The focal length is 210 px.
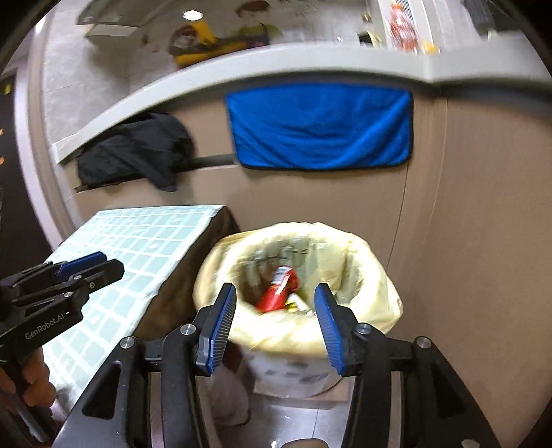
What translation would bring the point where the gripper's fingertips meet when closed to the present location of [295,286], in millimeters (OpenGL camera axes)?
(34, -54, -228)

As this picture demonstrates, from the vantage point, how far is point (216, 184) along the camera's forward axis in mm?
479

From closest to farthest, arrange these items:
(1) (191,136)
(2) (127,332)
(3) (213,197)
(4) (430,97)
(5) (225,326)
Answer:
1. (5) (225,326)
2. (2) (127,332)
3. (4) (430,97)
4. (1) (191,136)
5. (3) (213,197)

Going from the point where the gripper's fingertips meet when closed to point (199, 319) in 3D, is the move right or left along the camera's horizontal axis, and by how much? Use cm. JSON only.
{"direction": "left", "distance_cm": 3.4}

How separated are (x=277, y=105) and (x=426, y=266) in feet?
1.419

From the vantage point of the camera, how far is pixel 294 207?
1.531 feet

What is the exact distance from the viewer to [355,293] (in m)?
0.270

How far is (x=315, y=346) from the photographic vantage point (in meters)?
0.200

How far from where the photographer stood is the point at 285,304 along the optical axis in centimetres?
34.3

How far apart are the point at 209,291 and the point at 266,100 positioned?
1.127ft

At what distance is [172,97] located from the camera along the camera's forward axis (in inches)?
14.08

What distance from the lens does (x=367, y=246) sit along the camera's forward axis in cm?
30.4

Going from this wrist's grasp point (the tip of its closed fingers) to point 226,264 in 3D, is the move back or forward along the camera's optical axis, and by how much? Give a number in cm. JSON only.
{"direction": "forward", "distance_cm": 17.8}

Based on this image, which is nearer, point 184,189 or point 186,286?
point 186,286

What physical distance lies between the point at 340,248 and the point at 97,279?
32.2 centimetres

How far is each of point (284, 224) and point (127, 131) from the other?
489 millimetres

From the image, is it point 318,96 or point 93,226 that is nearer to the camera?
point 318,96

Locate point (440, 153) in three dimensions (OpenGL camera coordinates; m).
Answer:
(0.303, 0.148, -0.280)

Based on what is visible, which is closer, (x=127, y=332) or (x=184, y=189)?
(x=127, y=332)

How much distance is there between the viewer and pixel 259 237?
0.365 meters

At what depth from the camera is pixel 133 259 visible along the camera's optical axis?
35.1 cm

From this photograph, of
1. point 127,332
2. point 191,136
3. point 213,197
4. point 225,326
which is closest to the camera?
point 225,326

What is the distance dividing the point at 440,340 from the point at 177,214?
0.617m

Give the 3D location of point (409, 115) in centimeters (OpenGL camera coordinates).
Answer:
(25.1, 22.1, -29.1)

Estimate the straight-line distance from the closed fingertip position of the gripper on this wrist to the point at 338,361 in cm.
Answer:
6.7

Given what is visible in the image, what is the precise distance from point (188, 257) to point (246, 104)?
30.9cm

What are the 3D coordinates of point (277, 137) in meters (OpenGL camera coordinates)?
(0.005, 0.185, -0.379)
